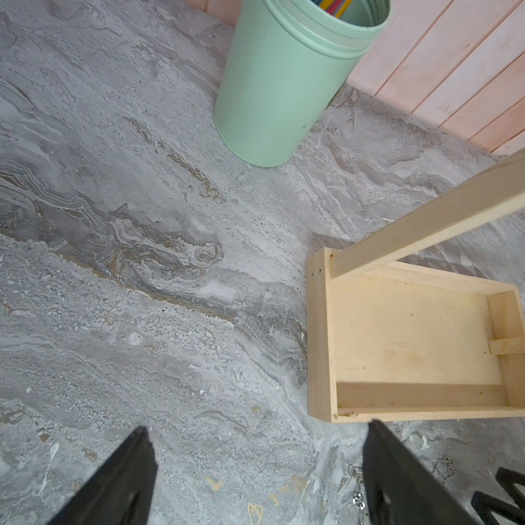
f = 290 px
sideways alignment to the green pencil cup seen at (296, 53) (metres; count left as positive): -0.027
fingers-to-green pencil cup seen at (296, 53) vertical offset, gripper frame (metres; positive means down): -0.121
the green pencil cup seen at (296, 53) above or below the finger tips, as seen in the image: above
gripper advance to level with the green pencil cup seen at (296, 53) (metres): 0.189
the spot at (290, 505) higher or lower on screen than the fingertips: lower
